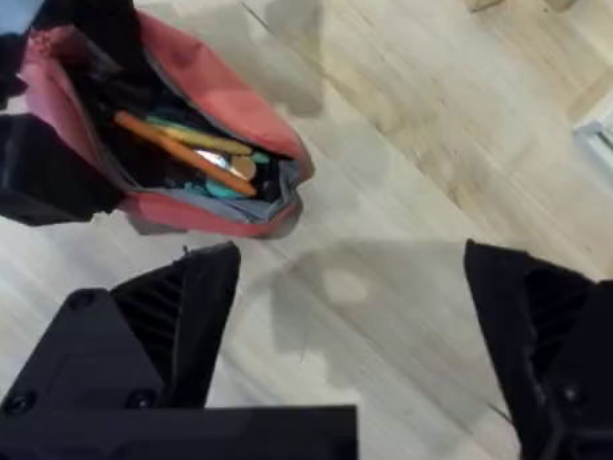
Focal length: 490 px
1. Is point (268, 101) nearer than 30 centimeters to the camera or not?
no
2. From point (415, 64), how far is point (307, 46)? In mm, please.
92 millimeters
